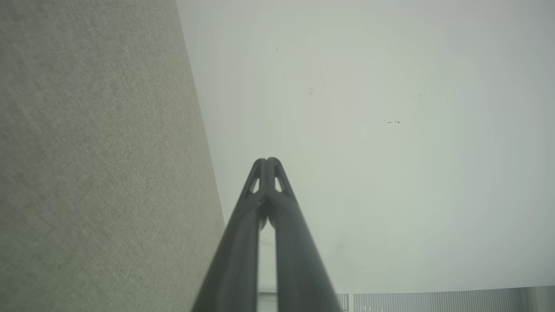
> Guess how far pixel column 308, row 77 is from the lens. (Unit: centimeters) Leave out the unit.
56.7
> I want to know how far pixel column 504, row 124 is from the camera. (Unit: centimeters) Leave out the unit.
62.7
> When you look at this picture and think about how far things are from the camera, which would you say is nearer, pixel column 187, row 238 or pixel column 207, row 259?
pixel column 187, row 238
